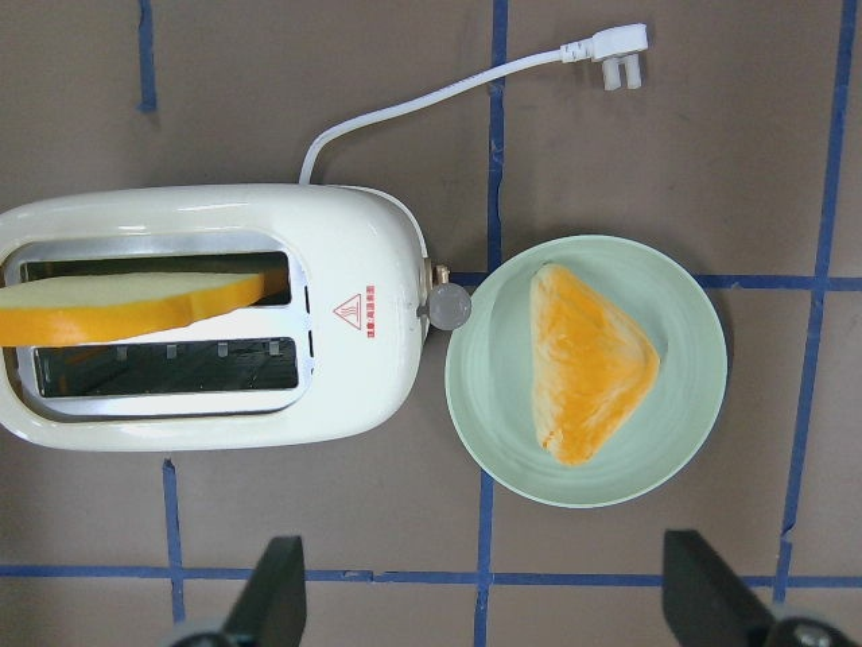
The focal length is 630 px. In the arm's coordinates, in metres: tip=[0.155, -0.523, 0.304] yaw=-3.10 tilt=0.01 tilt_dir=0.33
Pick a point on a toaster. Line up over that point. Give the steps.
Toaster: at (315, 363)
Where the gripper would land: (455, 361)
Offset right in the picture ~ -0.069 m
Offset up in the picture ~ 0.024 m
Picture right, in the arm's axes = (cos(yaw), sin(yaw)) = (cos(-3.10), sin(-3.10)) = (-0.999, -0.042)
Picture up, in the arm's axes = (-sin(yaw), cos(yaw)) = (0.042, -0.999)
Move = offset right * picture right + offset up * picture up = -0.069 * (-0.999, -0.042) + 0.024 * (0.042, -0.999) = (0.070, -0.021) m
New position = tip + move = (0.155, -0.523) + (0.070, -0.021) = (0.225, -0.544) m
Distance to move = sqrt(0.070**2 + (-0.021)**2) = 0.073 m
Lined up before the move (within 0.02 m)? 0.073 >= 0.02, so no
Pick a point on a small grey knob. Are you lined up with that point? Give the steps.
Small grey knob: at (450, 306)
Where the gripper would land: (455, 361)
Offset right in the picture ~ -0.004 m
Offset up in the picture ~ 0.048 m
Picture right, in the arm's axes = (cos(yaw), sin(yaw)) = (cos(-3.10), sin(-3.10)) = (-0.999, -0.042)
Picture up, in the arm's axes = (-sin(yaw), cos(yaw)) = (0.042, -0.999)
Move = offset right * picture right + offset up * picture up = -0.004 * (-0.999, -0.042) + 0.048 * (0.042, -0.999) = (0.006, -0.048) m
New position = tip + move = (0.155, -0.523) + (0.006, -0.048) = (0.161, -0.571) m
Distance to move = sqrt(0.006**2 + (-0.048)**2) = 0.048 m
Lined up (within 0.02 m)? 0.048 >= 0.02, so no
